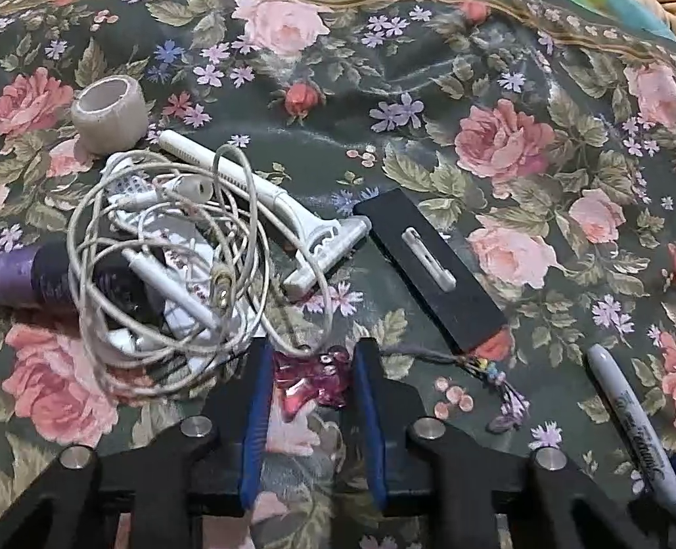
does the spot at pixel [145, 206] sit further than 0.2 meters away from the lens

no

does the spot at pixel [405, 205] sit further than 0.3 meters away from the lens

no

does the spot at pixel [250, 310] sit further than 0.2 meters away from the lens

no

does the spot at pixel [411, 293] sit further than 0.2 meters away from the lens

no

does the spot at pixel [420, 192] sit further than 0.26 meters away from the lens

no

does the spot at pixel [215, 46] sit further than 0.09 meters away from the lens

yes

